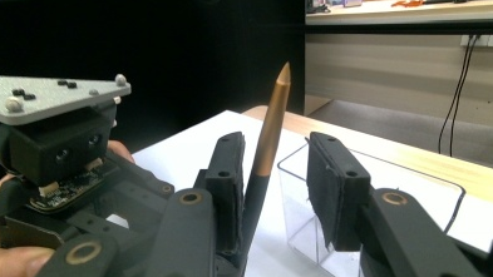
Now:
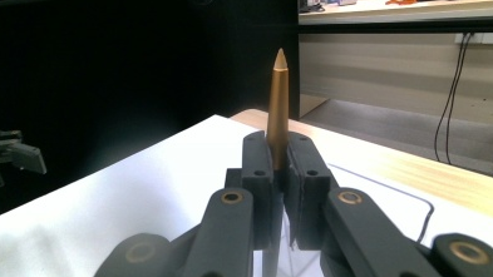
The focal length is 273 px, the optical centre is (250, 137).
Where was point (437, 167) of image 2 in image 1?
[451, 162]
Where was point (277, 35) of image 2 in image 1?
[284, 35]
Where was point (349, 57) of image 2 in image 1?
[354, 58]
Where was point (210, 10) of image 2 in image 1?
[217, 9]
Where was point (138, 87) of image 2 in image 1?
[146, 83]
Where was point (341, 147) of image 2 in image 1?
[355, 142]
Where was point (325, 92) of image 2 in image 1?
[329, 92]
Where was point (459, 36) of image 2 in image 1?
[465, 39]
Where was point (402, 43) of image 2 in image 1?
[407, 45]
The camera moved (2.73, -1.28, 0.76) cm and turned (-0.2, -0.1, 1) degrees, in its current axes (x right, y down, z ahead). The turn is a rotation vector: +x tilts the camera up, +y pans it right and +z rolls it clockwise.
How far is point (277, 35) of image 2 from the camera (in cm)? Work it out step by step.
Same point in image 1: (284, 35)
Lens distortion: small
Corrected for the turn = (284, 35) rotated by (0.2, 0.1, -1) degrees = (283, 33)
Disparity in x = 283 - 277 = 6 px, too small to triangulate
Depth ≈ 131.0 cm
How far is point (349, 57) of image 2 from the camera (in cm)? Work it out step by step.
Same point in image 1: (354, 58)
Lens distortion: small
Corrected for the turn = (354, 58) rotated by (0.2, 0.1, -1) degrees = (353, 55)
Disparity in x = 353 - 349 = 4 px, too small to triangulate
Depth ≈ 145.6 cm
